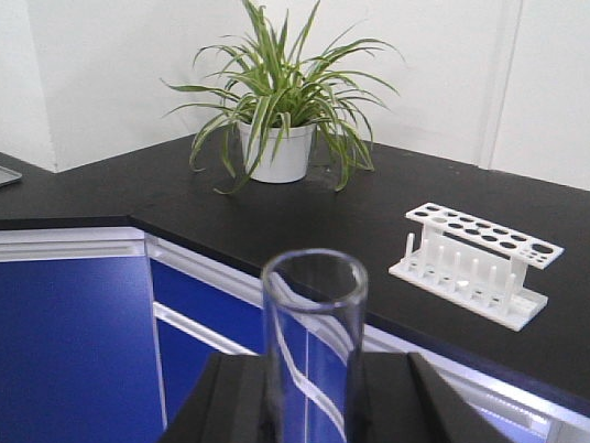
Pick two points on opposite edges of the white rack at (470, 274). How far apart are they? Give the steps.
Real size ≈ 13.8 cm
Opposite edges: (459, 305), (490, 221)
Size in the image = √((490 − 459)² + (305 − 221)²) = 90 px
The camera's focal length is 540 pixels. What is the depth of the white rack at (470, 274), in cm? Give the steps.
Depth = focal length × real size ÷ size in the image = 540 × 13.8 ÷ 90 = 82.8 cm
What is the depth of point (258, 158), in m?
1.093
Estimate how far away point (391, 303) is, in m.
0.799
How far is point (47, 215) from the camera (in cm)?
101.9
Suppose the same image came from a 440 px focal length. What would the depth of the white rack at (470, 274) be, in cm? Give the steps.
Depth = focal length × real size ÷ size in the image = 440 × 13.8 ÷ 90 = 67.5 cm
